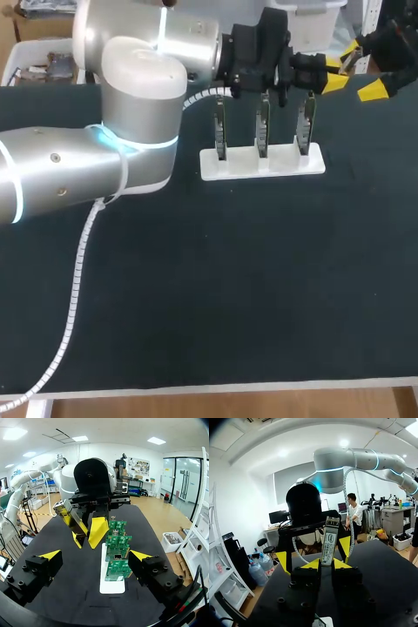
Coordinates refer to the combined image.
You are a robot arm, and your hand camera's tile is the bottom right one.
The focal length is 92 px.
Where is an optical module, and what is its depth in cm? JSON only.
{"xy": [329, 541], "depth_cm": 10.0}
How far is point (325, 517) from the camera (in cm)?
19.6
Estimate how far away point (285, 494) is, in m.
2.654
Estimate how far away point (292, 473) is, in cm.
249.8
